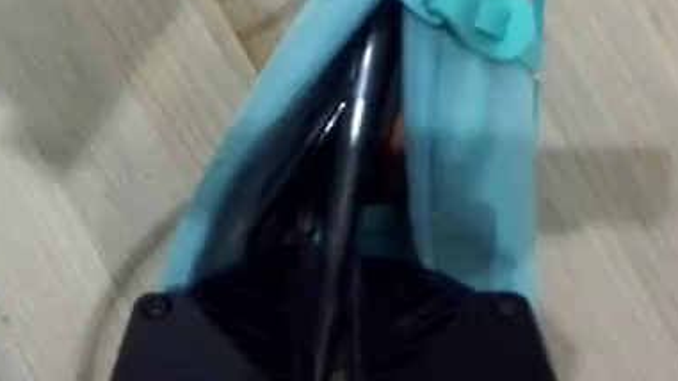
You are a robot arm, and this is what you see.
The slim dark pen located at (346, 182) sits eighteen centimetres from the camera.
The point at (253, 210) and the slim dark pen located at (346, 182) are three centimetres apart.
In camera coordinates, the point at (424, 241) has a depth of twenty centimetres.
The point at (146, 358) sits fourteen centimetres from the camera.
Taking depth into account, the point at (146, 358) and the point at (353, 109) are eight centimetres apart.
